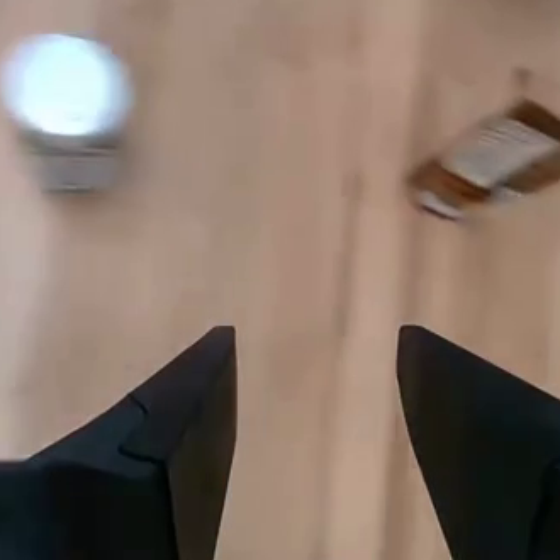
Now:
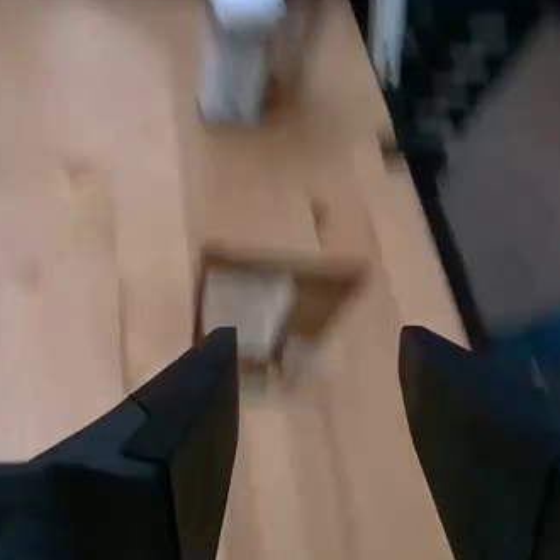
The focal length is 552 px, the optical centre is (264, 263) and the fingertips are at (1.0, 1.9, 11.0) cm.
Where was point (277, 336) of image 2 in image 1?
[501, 180]
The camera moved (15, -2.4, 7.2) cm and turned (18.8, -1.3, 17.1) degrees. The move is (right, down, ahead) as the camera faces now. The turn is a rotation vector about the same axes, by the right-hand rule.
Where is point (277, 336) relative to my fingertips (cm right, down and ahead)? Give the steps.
Match in image 1: (501, 180)
Lens distortion: small
Without the rotation = (501, 180) rotated by (-18.8, 1.3, -17.1) degrees = (504, 292)
Shift in x = 504 - 277 = 227 px
Pixels from centre = 504 - 264 = 240 px
Depth = (focal length × move right - pixels from centre × move ahead) / shift = (552 × 15 - 240 × 7.2) / 227 = (8280 - 1728) / 227 = 6552 / 227 = 28.9 cm
Right of the camera = (x - centre x) × depth / focal length = (277 - 264) × 28.9 / 552 = 0.7 cm
Down from the camera = (y - centre y) × depth / focal length = (336 - 263) × 28.9 / 552 = 3.8 cm
Offset = (right, down, depth) - fingertips = (0.7, 3.8, 28.9) - (1.0, 1.9, 11.0) = (-0.3, 1.9, 17.9) cm
Between the fingers? no
